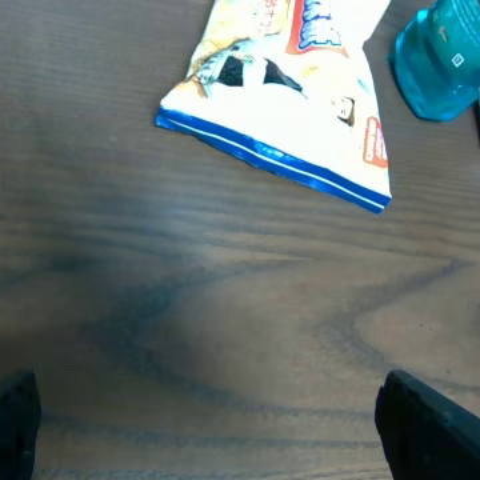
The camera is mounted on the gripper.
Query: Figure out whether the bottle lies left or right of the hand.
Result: It's right for the bottle.
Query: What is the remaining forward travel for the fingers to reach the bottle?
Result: Something like 21.6 cm.
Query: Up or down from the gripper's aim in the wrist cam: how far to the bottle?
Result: 7.0 cm up.
